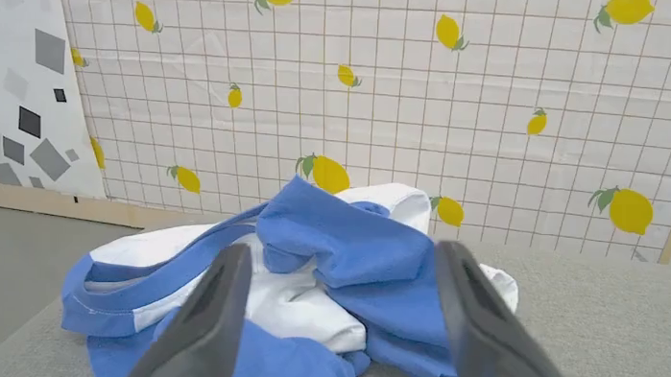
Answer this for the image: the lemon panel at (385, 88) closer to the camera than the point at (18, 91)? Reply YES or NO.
YES.
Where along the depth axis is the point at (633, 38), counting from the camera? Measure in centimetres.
Roughly 78 cm from the viewpoint.
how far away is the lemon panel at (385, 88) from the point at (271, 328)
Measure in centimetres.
Just about 68 cm.
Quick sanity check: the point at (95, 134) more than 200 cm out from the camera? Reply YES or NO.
NO.
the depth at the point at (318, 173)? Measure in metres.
Depth: 0.99 m.
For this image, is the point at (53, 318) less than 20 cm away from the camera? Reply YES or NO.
NO.
